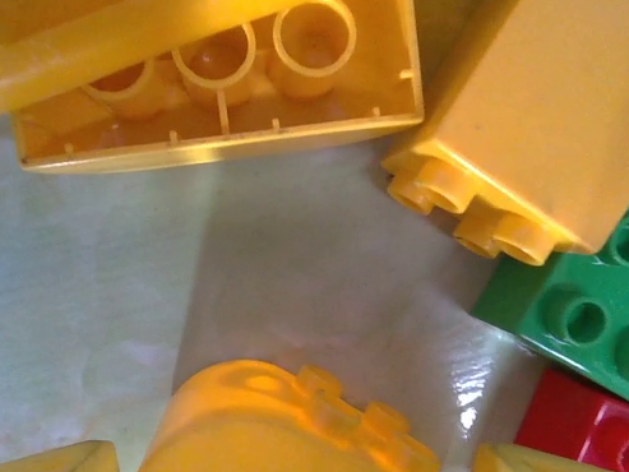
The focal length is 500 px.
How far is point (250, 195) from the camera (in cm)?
10.2
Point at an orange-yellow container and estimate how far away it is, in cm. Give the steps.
Location: (318, 74)
Edge pixels: (20, 160), (416, 46)
Size in the image = √((416 − 20)² + (160 − 46)²) = 412 px
Real size ≈ 6.4 cm
Distance from the camera = focal length × real size ÷ size in the image = 500 × 6.4 ÷ 412 = 7.8 cm
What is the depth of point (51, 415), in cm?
10.4
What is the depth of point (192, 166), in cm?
10.1
